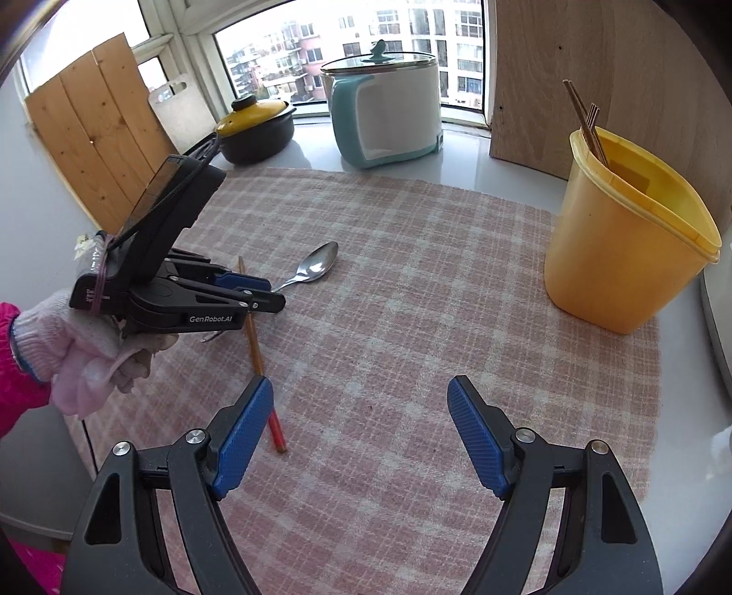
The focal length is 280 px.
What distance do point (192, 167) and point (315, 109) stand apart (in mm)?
544

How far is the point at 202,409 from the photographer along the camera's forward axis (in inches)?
8.32

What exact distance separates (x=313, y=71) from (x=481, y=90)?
1.187 ft

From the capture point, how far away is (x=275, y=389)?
0.214 meters

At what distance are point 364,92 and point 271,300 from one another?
0.260 m

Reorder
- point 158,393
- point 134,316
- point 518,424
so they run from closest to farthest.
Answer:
1. point 134,316
2. point 518,424
3. point 158,393

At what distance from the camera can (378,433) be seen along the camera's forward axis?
0.185 m

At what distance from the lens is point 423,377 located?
0.203 m

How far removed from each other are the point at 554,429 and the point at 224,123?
2.023ft

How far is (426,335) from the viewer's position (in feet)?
0.724

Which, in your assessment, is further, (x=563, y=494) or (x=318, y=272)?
(x=318, y=272)

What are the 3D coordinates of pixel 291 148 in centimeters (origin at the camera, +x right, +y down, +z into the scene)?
(-12.9, -28.8, 45.4)

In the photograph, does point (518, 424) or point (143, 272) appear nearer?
point (143, 272)

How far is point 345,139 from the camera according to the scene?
29.7 centimetres

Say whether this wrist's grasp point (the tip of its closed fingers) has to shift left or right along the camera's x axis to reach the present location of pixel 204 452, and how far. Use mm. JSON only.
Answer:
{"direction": "left", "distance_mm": 48}

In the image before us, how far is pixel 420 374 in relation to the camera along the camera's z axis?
0.671 ft

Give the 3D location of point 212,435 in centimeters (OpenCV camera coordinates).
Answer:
(-4.6, 4.0, 7.2)

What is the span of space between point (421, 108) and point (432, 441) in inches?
14.78

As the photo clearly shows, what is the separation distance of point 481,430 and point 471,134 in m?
0.499

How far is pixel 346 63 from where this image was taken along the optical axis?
0.286 m

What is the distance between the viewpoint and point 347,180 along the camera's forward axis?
354mm

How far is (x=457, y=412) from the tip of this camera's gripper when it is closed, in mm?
47

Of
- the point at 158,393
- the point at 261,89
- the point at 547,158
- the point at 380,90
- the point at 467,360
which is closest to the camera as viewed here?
the point at 467,360

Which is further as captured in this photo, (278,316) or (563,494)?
(278,316)

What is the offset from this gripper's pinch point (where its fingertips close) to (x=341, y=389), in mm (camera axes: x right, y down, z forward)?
(-17, 28, 78)

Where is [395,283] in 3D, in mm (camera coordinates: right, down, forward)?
(31, -19, 252)

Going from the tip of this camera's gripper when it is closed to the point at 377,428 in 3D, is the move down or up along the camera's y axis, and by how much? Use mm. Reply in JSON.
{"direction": "down", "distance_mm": 52}
